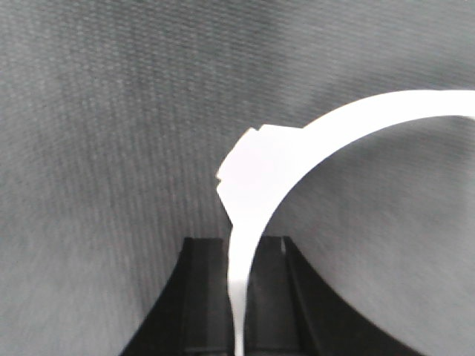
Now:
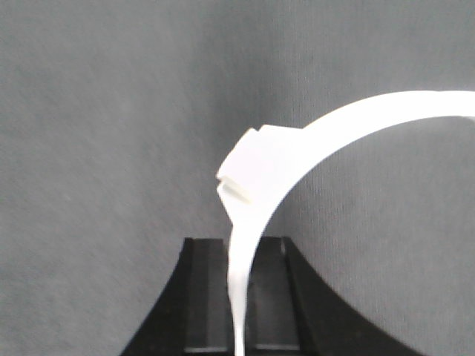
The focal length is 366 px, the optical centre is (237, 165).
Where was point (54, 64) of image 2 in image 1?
out of view
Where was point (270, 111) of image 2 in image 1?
[245, 106]
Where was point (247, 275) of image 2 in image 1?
moved
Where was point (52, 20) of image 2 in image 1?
out of view
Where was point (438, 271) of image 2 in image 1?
out of view
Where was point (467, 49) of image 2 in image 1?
out of view
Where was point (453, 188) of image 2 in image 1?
out of view
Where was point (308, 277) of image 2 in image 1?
on the gripper
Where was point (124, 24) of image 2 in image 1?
out of view
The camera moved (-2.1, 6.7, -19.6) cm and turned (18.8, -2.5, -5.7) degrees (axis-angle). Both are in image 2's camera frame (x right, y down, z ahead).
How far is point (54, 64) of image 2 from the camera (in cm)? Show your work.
In image 1: out of view, so can't triangulate
Estimated depth ≈ 33.6 cm
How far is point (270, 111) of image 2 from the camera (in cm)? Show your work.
In image 1: (245, 106)
Lens distortion: small
Without the rotation = (245, 106) rotated by (-18.8, 2.5, 5.7) degrees = (261, 229)
Disparity in y = 229 − 111 = 118 px
Pixels from centre = 229 − 165 = 64 px
Depth = (focal length × move down − pixels from centre × move ahead) ÷ disparity = (366 × 6.7 − 64 × (-19.6)) ÷ 118 = (2452.2 − (-1254.4)) ÷ 118 = 3706.6 ÷ 118 = 31.4 cm
